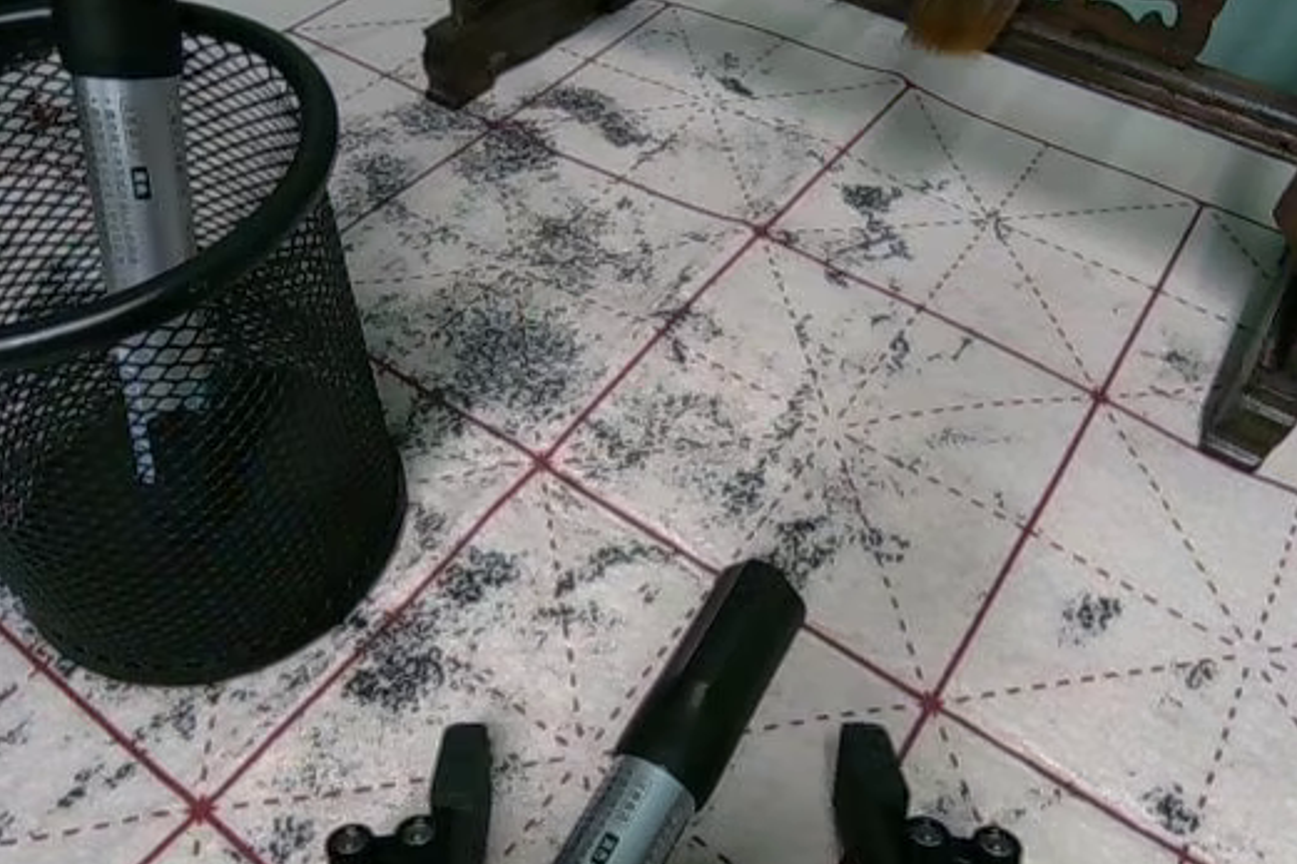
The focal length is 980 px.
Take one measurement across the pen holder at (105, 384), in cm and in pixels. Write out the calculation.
Real size ~ 12.5 cm
Opposite edges: (41, 16), (162, 680)
Apparent size = sqrt((162 - 41)**2 + (680 - 16)**2) = 675 px
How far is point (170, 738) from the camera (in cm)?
18.7
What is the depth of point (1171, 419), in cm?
24.1
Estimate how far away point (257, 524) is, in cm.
17.1
